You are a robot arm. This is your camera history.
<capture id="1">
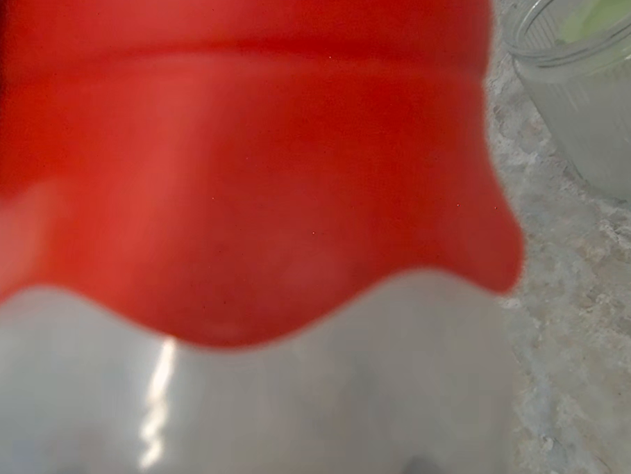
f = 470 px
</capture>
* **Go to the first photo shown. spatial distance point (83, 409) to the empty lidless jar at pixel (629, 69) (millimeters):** 265
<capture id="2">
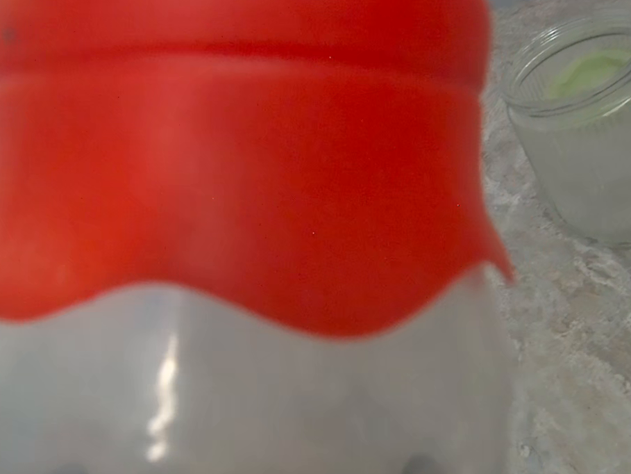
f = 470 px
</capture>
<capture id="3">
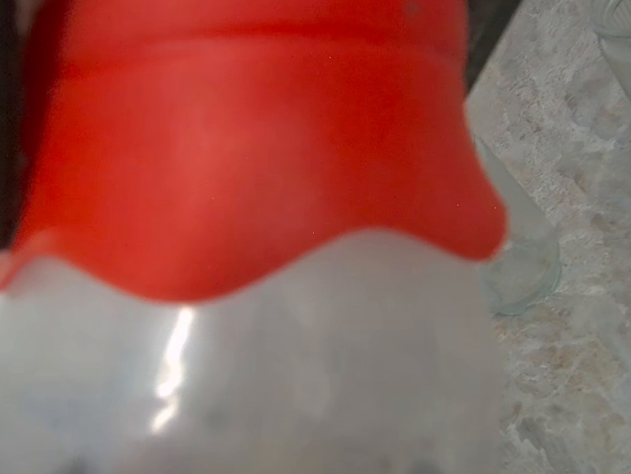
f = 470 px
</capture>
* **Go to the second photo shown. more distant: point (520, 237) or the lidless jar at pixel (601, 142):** point (520, 237)
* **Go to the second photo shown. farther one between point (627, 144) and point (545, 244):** point (545, 244)
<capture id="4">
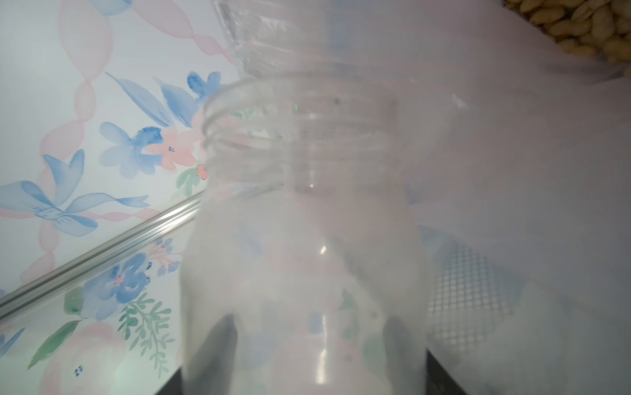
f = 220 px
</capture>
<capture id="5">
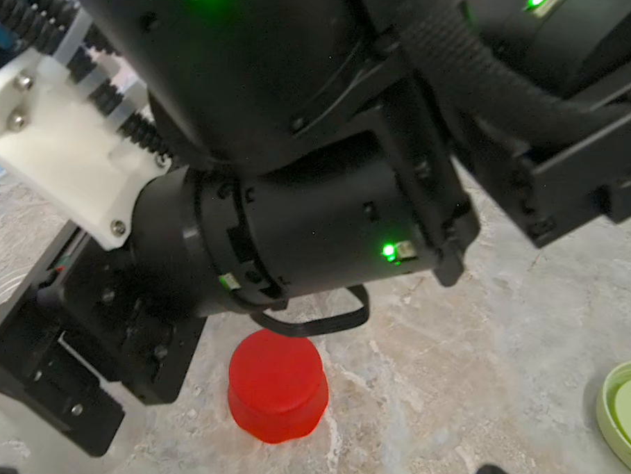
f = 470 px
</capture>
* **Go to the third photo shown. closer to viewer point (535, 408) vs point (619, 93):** point (535, 408)
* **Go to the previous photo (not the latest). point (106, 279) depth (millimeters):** 486
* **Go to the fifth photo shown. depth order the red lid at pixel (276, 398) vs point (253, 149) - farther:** red lid at pixel (276, 398)
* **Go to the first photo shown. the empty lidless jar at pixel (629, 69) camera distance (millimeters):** 236
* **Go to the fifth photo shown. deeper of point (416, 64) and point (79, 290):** point (79, 290)
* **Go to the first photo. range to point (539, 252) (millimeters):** 341
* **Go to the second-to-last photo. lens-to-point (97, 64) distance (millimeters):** 325
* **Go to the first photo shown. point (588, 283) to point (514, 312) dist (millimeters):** 44
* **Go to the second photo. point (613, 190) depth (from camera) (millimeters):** 314
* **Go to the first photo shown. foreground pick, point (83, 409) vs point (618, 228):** point (83, 409)
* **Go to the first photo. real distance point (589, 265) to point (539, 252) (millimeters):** 31
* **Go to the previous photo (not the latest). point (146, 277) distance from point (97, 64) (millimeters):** 378
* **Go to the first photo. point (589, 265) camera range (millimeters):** 317
